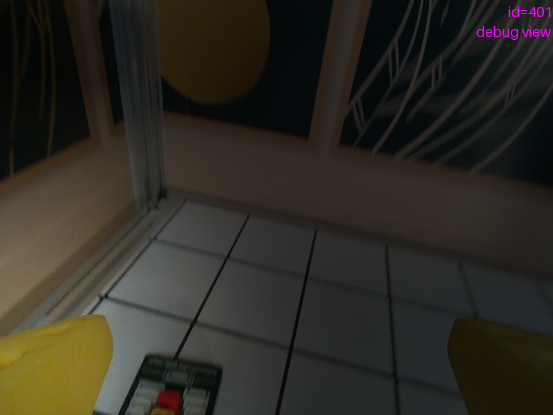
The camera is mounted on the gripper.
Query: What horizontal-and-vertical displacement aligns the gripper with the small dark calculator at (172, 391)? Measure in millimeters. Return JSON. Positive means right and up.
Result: {"right_mm": -81, "up_mm": -169}
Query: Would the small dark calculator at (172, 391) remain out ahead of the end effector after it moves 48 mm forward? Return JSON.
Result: {"answer": true}
